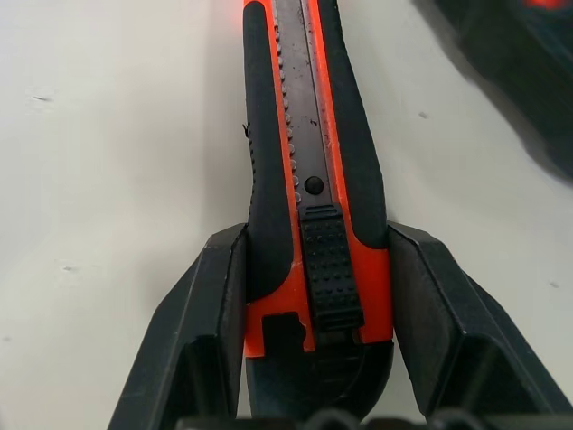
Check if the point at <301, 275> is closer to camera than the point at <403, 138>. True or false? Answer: true
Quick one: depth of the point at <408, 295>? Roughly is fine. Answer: Roughly 0.08 m from the viewpoint.
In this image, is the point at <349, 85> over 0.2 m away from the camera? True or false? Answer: false
